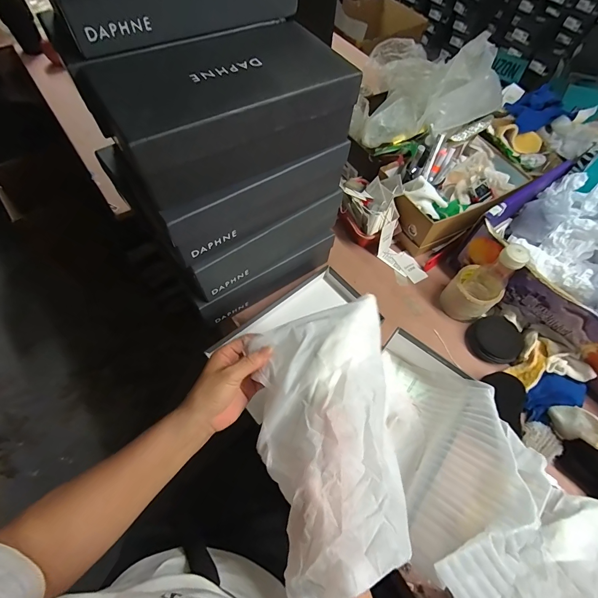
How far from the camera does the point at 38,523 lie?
11.96 inches

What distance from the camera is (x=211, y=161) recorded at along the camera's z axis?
38.5 centimetres

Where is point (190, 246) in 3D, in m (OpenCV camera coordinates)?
(-0.148, -0.072, 0.442)

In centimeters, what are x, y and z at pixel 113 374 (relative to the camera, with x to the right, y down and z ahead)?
(-71.7, 29.2, 125.0)

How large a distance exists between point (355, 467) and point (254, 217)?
0.353 metres

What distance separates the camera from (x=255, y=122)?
38.0 centimetres

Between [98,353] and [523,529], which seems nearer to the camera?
[523,529]

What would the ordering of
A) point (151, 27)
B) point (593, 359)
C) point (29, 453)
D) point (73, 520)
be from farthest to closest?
point (29, 453) → point (593, 359) → point (151, 27) → point (73, 520)

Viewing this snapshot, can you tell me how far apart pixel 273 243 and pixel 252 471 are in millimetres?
365

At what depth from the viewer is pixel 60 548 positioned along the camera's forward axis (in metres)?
0.302

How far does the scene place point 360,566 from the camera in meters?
0.289

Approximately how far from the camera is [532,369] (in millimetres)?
581

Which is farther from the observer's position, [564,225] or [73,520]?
[564,225]

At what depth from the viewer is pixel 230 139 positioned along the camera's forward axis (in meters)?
0.378

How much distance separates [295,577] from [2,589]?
8.85 inches

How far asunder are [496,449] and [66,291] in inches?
60.21

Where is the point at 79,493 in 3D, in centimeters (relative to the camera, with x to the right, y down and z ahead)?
(-21.8, 19.3, 32.1)

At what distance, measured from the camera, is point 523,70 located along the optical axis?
2.121 metres

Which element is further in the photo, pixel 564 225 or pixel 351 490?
pixel 564 225

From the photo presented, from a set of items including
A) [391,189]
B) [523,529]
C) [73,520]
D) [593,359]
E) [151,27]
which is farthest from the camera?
[391,189]

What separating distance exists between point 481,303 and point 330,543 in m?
0.487

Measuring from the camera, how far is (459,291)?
24.19 inches

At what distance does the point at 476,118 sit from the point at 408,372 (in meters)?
0.611
